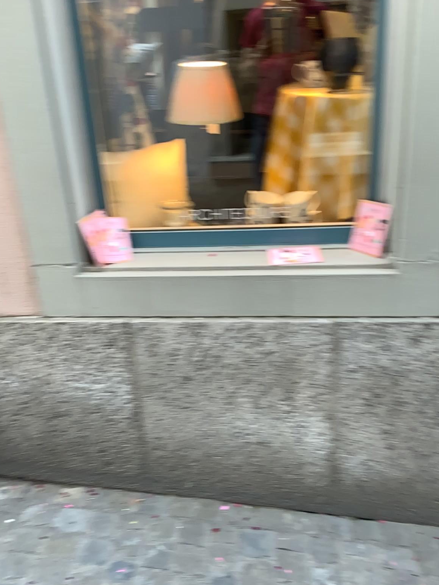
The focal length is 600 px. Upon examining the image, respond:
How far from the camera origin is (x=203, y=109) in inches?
71.0

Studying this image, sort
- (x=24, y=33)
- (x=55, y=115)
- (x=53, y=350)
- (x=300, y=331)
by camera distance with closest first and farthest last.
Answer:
1. (x=24, y=33)
2. (x=55, y=115)
3. (x=300, y=331)
4. (x=53, y=350)

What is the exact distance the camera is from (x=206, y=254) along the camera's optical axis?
1854 millimetres

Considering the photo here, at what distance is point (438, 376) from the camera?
1782mm

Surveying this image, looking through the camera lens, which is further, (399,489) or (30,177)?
(399,489)

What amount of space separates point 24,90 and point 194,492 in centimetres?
139

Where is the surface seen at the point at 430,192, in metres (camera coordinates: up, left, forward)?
(0.26, -0.55, 1.57)

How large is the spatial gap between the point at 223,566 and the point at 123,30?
172 centimetres

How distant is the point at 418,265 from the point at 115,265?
2.88 feet

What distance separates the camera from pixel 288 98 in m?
2.11

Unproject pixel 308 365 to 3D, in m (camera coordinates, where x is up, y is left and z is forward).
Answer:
(-0.22, -0.27, 1.82)

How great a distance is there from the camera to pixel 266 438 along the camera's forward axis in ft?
6.39

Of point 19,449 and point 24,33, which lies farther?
point 19,449

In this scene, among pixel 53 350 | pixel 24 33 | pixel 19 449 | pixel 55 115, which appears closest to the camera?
pixel 24 33

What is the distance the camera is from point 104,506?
2.02 m

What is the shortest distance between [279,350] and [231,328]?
0.53 ft

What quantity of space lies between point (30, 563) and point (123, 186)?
1202 millimetres

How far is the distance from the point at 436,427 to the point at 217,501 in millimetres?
762

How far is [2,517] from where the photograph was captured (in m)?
1.96

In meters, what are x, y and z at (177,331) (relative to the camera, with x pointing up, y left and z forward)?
(-0.12, 0.13, 1.84)

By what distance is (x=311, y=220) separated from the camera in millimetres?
2122

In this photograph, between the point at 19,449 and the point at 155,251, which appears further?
the point at 19,449

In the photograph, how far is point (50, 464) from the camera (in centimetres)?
209
